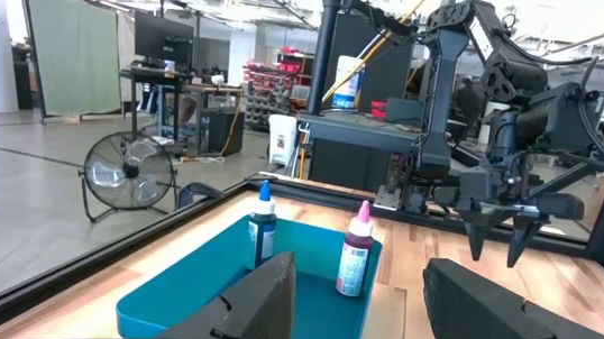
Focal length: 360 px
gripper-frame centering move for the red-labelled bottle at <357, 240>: Right: 20 mm / down: 123 mm.
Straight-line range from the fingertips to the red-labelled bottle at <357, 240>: 306 mm.
